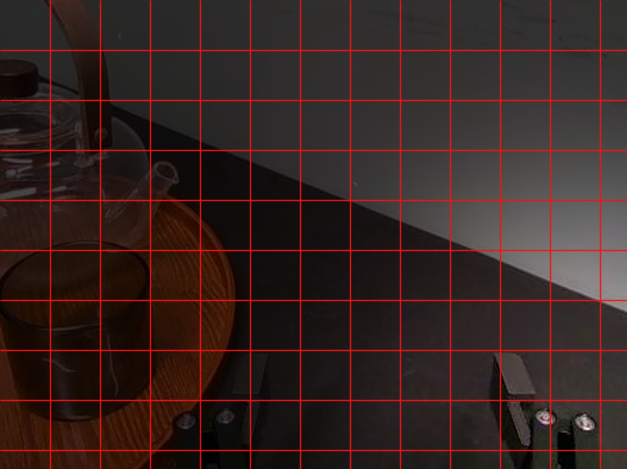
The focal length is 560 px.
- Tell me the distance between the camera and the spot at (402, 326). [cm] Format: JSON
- {"result_cm": 35.5}
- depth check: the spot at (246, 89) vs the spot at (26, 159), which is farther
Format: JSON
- {"result": "spot at (246, 89)"}
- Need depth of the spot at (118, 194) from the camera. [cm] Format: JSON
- {"result_cm": 33.8}
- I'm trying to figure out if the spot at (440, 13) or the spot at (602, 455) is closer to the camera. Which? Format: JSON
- {"result": "spot at (602, 455)"}
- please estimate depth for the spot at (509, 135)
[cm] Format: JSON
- {"result_cm": 38.5}
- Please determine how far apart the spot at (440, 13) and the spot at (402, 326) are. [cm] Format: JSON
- {"result_cm": 21.8}
